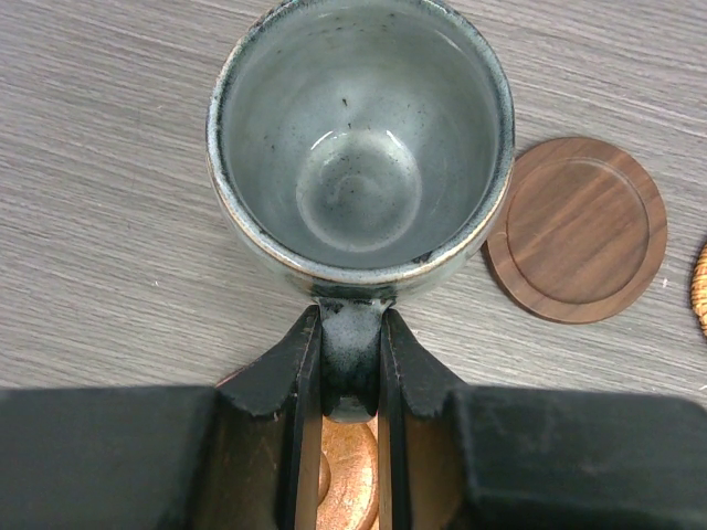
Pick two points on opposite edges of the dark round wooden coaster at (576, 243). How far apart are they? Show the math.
Physical size ≈ 8.9 cm
Opposite edges: (549, 318), (614, 145)
Apparent size = √((614 - 549)² + (318 - 145)²) = 185 px
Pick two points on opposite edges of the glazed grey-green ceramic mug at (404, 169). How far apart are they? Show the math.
Physical size ≈ 7.7 cm
Opposite edges: (250, 247), (513, 116)
Apparent size = √((513 - 250)² + (247 - 116)²) = 294 px
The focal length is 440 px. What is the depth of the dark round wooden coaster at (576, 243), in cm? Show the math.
Depth = focal length × physical size / apparent size = 440 × 8.9 / 185 = 21.2 cm
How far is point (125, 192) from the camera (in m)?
0.209
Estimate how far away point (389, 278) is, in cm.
10.7
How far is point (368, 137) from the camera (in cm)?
14.6
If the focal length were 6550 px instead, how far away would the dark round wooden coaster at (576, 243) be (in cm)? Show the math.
Depth = focal length × physical size / apparent size = 6550 × 8.9 / 185 = 315.1 cm
